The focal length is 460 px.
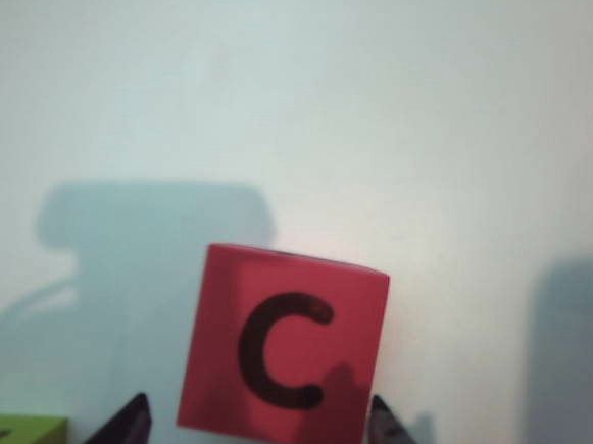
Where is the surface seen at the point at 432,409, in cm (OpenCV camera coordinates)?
(5.0, 7.0, 17.2)

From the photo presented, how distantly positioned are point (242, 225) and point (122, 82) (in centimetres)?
6.9

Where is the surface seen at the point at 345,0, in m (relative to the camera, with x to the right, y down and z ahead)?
(0.018, -0.083, 0.175)

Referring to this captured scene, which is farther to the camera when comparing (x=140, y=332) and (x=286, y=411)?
(x=140, y=332)

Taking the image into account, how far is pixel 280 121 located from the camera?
0.571 ft

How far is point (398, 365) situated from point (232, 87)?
121mm

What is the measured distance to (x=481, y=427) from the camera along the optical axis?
171mm

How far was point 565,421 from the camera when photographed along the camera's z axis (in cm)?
17.1

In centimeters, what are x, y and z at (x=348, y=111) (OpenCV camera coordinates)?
(2.0, -4.1, 17.4)

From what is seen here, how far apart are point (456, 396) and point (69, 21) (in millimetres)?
200

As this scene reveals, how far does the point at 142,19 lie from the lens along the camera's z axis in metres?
0.17

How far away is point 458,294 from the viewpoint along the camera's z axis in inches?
6.79

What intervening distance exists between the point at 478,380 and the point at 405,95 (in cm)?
11.0

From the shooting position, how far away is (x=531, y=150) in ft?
0.57

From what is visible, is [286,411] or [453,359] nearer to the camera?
[286,411]

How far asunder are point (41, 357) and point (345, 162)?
0.440ft

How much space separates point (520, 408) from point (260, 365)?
10.9 cm

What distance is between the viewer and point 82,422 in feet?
0.57

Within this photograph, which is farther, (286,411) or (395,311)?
(395,311)

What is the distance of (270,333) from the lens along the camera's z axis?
0.12 meters

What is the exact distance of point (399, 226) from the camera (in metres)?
0.17
